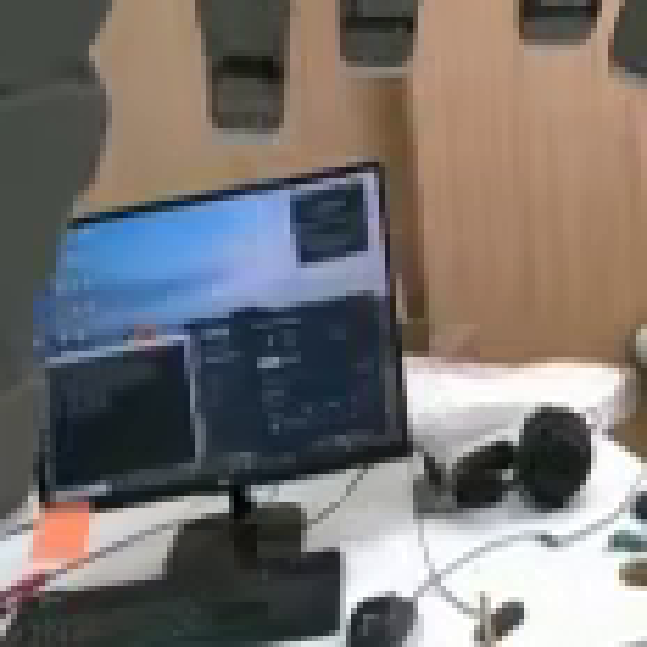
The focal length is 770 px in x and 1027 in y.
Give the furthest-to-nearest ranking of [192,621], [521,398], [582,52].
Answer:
[582,52] → [521,398] → [192,621]

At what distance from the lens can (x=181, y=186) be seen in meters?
2.703

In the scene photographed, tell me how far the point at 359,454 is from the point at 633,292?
1.987 meters

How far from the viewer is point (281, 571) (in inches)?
39.76

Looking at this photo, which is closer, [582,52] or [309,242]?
[309,242]

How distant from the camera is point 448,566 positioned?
983 millimetres

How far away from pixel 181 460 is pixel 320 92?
1.792 m

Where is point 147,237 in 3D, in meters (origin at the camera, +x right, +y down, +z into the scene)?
(-0.252, -0.094, 1.111)

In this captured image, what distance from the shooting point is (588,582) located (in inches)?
35.00

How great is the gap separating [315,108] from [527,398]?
1.706 meters

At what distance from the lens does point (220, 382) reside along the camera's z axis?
1101mm

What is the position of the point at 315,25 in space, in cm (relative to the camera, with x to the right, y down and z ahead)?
(-2.8, -79.0, 268.5)

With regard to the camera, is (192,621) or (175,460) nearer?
(192,621)

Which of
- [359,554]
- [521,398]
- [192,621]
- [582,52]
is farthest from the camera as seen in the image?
[582,52]

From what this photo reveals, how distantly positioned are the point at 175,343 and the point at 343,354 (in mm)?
240

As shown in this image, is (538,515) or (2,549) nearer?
(538,515)

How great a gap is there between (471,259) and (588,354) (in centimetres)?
52.0

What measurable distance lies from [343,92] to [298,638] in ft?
6.676

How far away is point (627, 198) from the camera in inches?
106.48

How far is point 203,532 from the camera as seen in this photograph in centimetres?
116.4

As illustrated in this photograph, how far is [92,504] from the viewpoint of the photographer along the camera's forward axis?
1.110 m

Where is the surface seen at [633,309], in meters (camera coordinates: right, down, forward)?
(1.131, -0.038, 2.745)

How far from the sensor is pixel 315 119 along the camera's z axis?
2.721 meters
